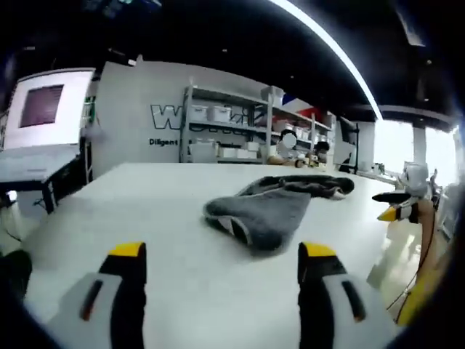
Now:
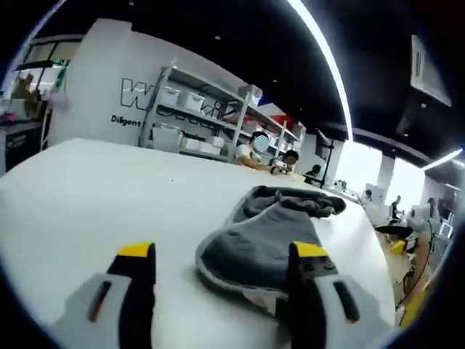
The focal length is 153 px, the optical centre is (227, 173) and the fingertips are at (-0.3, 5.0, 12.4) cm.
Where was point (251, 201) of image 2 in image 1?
[255, 188]
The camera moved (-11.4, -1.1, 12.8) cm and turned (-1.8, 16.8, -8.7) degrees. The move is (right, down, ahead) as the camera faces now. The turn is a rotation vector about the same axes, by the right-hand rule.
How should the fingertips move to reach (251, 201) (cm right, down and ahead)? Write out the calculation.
Match in image 1: (255, 188)
Lens distortion: small
Corrected for the turn = (255, 188) rotated by (1.8, -16.8, 8.7) degrees = (208, 184)
Disparity in x = 208 - 251 = -43 px
Pixels from centre = 208 - 227 = -19 px
Depth = (focal length * move right - pixels from centre * move ahead) / disparity = (153 * (-11.4) - (-19) * 12.8) / (-43) = (-1744.2 - (-243.2)) / (-43) = -1501 / (-43) = 34.9 cm
Right of the camera ~ 5.7 cm
Down from the camera ~ 6.3 cm
Offset = (right, down, depth) - fingertips = (5.7, 6.3, 34.9) - (-0.3, 5.0, 12.4) = (6.0, 1.3, 22.5) cm
Between the fingers? no
